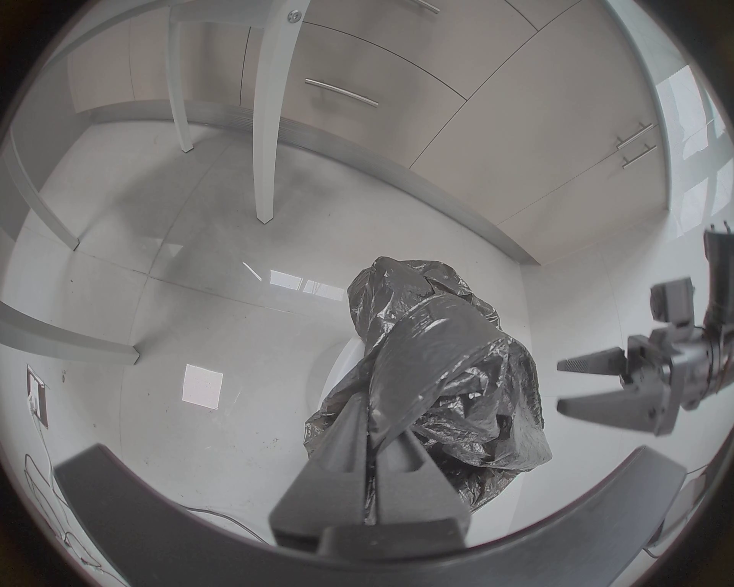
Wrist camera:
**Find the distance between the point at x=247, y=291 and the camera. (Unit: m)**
0.328 m

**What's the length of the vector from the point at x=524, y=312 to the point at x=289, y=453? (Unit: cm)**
100.4 cm

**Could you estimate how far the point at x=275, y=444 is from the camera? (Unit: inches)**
10.6 in

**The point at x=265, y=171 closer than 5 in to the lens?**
nope

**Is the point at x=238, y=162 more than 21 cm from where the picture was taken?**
yep

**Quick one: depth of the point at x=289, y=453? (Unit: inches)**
10.7 in

